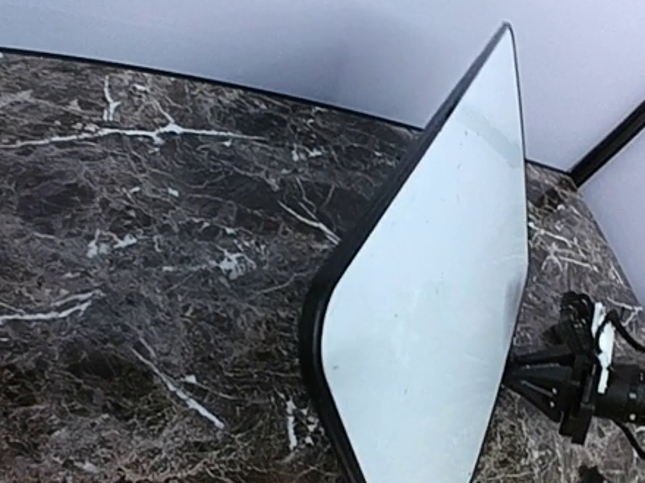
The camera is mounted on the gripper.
At what distance from the camera does the whiteboard at (x=440, y=332) appear, in millimeters? Leave out the unit.
252

Could you estimate how much farther pixel (x=157, y=132) is from the camera than pixel (x=475, y=432), in millimeters? Leave out the unit.
115

what is distance of pixel (x=137, y=185) to the camera
[millimeters] Leave out the unit.
422

What's the depth of pixel (x=10, y=132) in this frame, in millimeters? Leave out the unit.
388

distance from camera to pixel (x=307, y=442), in millimeters? Leave out the unit.
356

Can you tell how far pixel (x=164, y=122) is from the camera, in millimeters? Leave out the unit.
483

